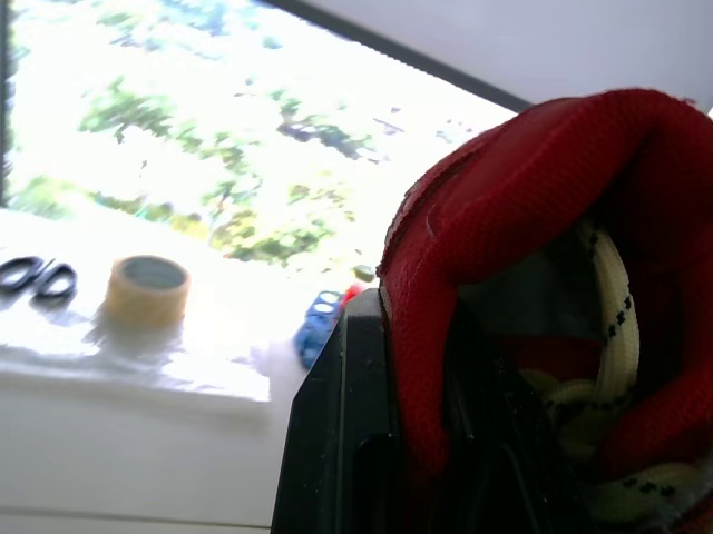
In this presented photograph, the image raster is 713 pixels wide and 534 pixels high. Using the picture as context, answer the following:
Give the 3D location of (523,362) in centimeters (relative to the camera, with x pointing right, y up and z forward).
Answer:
(3.3, -1.9, 8.8)

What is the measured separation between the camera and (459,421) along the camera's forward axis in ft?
0.187

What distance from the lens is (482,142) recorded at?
0.249ft

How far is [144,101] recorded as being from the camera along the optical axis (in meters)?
0.828

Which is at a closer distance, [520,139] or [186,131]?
[520,139]

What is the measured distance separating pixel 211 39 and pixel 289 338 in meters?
0.567

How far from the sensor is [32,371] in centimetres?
39.7

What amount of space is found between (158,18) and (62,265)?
19.69 inches

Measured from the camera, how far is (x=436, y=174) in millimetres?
82

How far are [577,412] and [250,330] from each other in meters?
0.541

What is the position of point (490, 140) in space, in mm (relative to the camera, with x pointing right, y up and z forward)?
(22, 21, 74)

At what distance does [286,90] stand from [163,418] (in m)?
0.638

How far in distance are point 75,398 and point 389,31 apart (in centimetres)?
72.5

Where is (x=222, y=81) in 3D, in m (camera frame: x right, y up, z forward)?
(-0.253, 0.347, 0.816)

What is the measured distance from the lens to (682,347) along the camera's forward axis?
6.5 cm

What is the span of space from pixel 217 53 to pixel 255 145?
17.4 cm

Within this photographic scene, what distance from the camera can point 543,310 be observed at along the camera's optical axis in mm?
91

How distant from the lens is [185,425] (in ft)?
1.365

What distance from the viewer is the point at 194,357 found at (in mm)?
496

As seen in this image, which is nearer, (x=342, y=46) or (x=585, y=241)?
(x=585, y=241)

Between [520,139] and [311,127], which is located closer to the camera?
[520,139]
